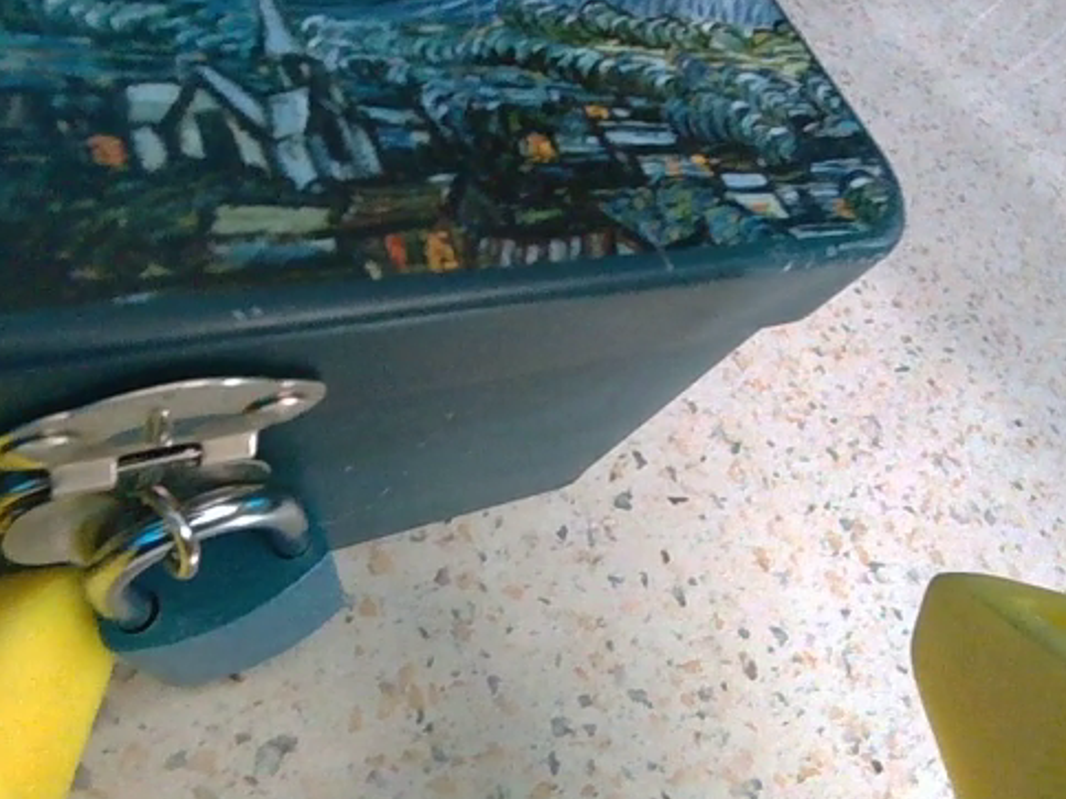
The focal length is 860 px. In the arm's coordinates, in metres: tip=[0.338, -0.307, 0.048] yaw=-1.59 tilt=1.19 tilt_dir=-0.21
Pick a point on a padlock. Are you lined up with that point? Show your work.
Padlock: at (227, 602)
Going straight down, the gripper lands at: (398, 693)
Offset right in the image ≈ -0.029 m
Offset up in the image ≈ -0.001 m
Image right, in the arm's axes = (cos(yaw), sin(yaw)) = (cos(-1.59), sin(-1.59)) = (-0.019, -1.000)
Image up, in the arm's axes = (-sin(yaw), cos(yaw)) = (1.000, -0.019)
Move = offset right * image right + offset up * image up = -0.029 * (-0.019, -1.000) + (-0.001) * (1.000, -0.019) = (0.000, 0.029) m
New position = tip + move = (0.338, -0.307) + (0.000, 0.029) = (0.338, -0.278) m
Distance to move = sqrt(0.000^2 + 0.029^2) = 0.029 m
Lined up (within 0.02 m)? 0.029 >= 0.02, so no
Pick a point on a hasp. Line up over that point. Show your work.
Hasp: at (146, 434)
Going straight down, the gripper lands at: (398, 693)
Offset right in the image ≈ -0.041 m
Offset up in the image ≈ 0.000 m
Image right, in the arm's axes = (cos(yaw), sin(yaw)) = (cos(-1.59), sin(-1.59)) = (-0.019, -1.000)
Image up, in the arm's axes = (-sin(yaw), cos(yaw)) = (1.000, -0.019)
Move = offset right * image right + offset up * image up = -0.041 * (-0.019, -1.000) + 0.000 * (1.000, -0.019) = (0.001, 0.041) m
New position = tip + move = (0.338, -0.307) + (0.001, 0.041) = (0.339, -0.266) m
Distance to move = sqrt(0.001^2 + 0.041^2) = 0.041 m
Lined up to begin with (within 0.02 m)? 0.041 >= 0.02, so no
